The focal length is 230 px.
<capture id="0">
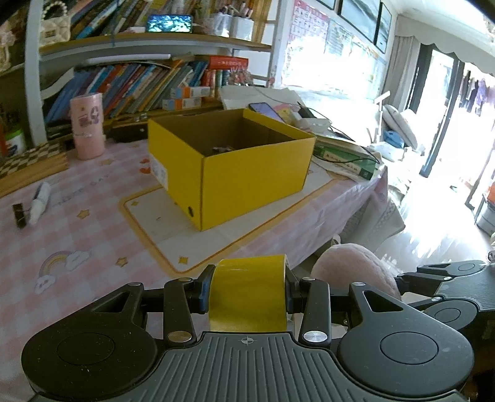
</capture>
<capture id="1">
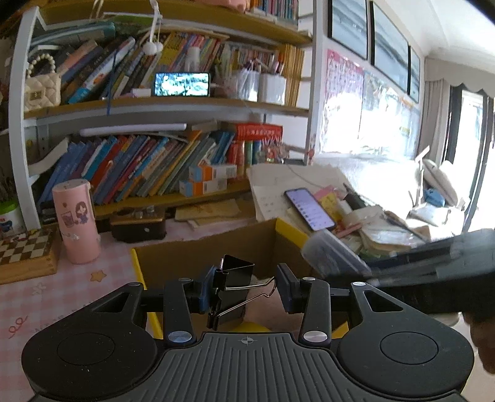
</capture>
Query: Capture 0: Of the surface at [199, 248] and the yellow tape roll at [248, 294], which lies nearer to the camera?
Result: The yellow tape roll at [248, 294]
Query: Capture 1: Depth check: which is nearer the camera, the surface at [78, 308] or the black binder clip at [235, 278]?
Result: The black binder clip at [235, 278]
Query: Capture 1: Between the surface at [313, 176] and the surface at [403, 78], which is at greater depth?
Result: The surface at [403, 78]
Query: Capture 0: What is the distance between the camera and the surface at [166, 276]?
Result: Approx. 0.266 m
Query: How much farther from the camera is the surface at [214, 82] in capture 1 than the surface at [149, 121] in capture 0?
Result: 0.243 m
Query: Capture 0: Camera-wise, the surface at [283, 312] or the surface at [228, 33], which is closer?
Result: The surface at [283, 312]
